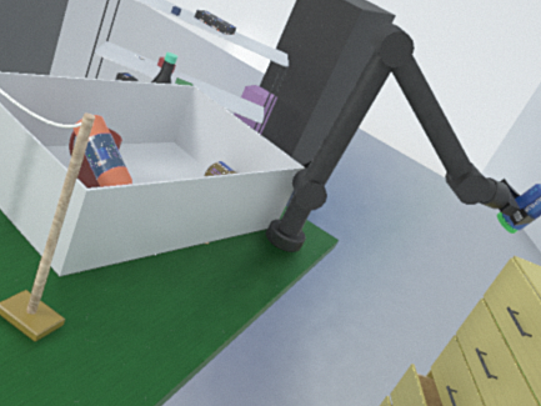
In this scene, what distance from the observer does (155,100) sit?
148.3cm

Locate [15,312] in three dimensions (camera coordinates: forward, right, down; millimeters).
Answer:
(849, -367, 158)

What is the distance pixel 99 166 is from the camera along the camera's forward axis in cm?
110.9

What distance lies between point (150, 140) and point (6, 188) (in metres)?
0.548

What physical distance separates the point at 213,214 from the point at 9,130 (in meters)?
0.408

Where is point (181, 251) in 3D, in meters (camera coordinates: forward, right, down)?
(1.188, -0.179, 0.098)

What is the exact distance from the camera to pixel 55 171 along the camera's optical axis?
95.1 centimetres

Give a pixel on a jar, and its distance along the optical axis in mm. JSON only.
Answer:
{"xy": [531, 205], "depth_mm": 1378}

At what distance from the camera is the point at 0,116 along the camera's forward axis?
103.1 centimetres

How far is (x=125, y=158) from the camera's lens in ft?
4.688

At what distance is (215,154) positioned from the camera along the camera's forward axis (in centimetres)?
154.0

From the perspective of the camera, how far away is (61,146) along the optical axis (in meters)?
1.347

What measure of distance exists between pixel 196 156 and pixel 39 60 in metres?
0.598

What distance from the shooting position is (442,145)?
1227 mm
